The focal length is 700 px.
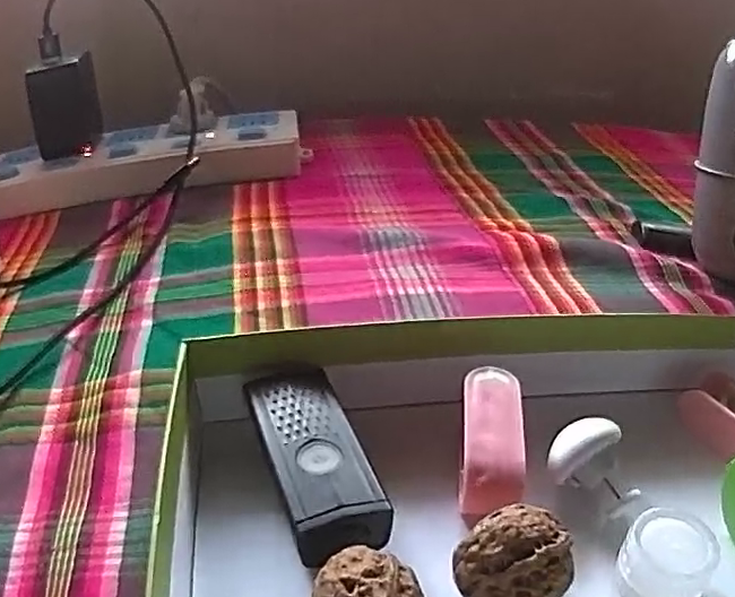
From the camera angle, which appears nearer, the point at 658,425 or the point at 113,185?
the point at 658,425

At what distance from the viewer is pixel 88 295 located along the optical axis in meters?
0.32

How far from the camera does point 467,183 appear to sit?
16.90 inches

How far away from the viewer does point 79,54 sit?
0.41 meters

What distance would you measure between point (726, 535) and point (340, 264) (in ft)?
0.68

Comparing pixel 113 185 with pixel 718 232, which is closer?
pixel 718 232

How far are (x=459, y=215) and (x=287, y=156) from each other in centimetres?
11.5

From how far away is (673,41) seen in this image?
594 mm

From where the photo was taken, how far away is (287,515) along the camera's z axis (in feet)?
0.58

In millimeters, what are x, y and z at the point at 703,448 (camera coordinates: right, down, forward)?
(118, 47, 220)

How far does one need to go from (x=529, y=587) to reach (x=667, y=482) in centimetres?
8.1

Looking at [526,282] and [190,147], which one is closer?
[526,282]

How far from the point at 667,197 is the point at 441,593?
1.164 ft

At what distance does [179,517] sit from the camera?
0.17 meters

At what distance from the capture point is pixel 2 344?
283 millimetres

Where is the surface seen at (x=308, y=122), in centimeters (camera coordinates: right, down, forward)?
(-4.6, -14.1, 54.1)

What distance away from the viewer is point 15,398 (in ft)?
0.82
